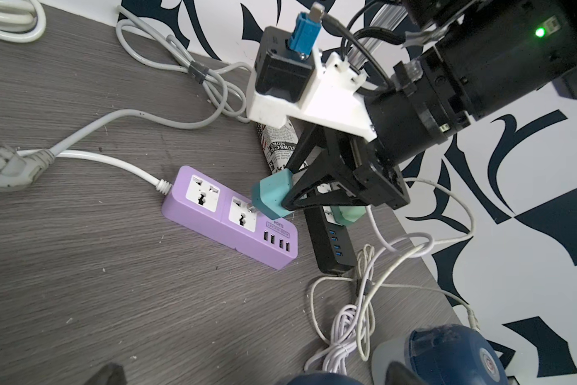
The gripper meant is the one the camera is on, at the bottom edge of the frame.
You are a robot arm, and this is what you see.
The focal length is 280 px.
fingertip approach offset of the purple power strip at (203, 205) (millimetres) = 199
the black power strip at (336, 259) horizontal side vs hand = right
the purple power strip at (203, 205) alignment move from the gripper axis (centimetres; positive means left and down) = [4.5, 2.5]
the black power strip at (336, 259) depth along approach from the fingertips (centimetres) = 24.8
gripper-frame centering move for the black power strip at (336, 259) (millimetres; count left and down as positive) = [-117, 119]
